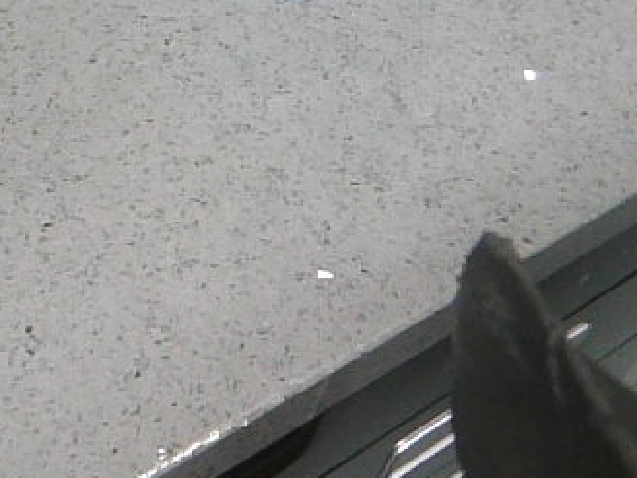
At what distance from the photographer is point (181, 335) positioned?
0.32 meters

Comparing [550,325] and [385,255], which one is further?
[385,255]

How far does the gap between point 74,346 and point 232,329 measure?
0.174ft

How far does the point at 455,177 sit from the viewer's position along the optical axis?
1.236 ft

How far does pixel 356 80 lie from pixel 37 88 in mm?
131

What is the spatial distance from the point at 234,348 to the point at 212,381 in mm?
14

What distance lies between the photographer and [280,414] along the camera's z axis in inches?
12.75

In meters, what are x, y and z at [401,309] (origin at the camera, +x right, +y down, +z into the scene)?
(0.028, 0.024, 0.341)

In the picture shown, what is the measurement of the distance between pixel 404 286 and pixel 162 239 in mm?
89

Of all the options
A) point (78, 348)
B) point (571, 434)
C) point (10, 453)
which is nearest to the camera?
point (571, 434)

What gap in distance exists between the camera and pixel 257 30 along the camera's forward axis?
40.6cm

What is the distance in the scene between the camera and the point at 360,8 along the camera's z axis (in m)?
0.42

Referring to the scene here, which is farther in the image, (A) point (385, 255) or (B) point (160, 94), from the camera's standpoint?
(B) point (160, 94)

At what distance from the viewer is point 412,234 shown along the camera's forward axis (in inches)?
14.15

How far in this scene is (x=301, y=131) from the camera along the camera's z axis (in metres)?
0.38

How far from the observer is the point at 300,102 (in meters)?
0.39

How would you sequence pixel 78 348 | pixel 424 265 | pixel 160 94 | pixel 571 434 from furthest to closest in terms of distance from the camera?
pixel 160 94 → pixel 424 265 → pixel 78 348 → pixel 571 434

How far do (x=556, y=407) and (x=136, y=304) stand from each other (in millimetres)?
248

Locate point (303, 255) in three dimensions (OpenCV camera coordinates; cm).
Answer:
(-0.5, 0.6, 34.8)

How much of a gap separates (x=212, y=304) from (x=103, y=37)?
0.13 meters

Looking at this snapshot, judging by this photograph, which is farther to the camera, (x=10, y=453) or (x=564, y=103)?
(x=564, y=103)

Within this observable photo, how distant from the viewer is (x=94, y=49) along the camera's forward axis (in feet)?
1.27

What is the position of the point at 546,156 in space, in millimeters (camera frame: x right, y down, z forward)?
(90, -33, 389)
